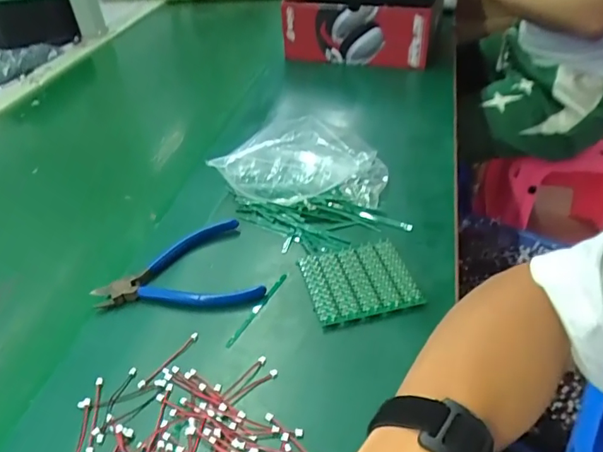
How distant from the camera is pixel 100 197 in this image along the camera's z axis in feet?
3.70

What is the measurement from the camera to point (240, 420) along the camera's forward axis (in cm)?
33.3

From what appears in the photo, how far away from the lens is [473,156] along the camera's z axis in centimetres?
114.4

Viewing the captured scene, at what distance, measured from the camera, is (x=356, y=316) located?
398 mm

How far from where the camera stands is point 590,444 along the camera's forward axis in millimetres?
548

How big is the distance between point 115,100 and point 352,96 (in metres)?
0.62

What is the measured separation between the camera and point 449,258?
0.45 metres

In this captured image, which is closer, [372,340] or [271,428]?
[271,428]

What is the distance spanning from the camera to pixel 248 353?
377 millimetres

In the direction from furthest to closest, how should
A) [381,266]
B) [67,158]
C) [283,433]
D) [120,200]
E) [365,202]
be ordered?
[120,200], [67,158], [365,202], [381,266], [283,433]

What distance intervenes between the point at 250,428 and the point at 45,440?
0.464 ft

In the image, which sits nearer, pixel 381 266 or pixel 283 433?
pixel 283 433

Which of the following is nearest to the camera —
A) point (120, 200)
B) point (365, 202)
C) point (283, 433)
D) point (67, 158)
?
point (283, 433)

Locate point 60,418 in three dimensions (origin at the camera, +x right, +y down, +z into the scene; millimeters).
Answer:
(-170, 136, 345)

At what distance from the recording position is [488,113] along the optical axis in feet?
3.65

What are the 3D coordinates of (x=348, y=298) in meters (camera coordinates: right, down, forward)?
(0.039, 0.061, 0.411)

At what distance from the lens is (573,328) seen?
296 millimetres

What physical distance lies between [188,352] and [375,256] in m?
0.18

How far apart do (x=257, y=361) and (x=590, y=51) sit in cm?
106.2

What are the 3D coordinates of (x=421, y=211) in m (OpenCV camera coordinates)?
(0.121, -0.014, 0.496)

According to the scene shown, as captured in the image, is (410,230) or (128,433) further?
(410,230)

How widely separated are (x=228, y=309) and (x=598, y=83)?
1097 millimetres

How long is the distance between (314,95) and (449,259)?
1.513ft
